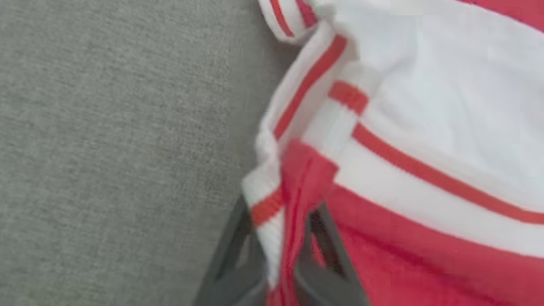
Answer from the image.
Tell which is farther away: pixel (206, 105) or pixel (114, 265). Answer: pixel (206, 105)
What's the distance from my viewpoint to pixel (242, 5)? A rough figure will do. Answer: 206 millimetres
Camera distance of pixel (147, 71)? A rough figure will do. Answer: 175 millimetres
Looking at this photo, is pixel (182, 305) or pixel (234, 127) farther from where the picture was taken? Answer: pixel (234, 127)
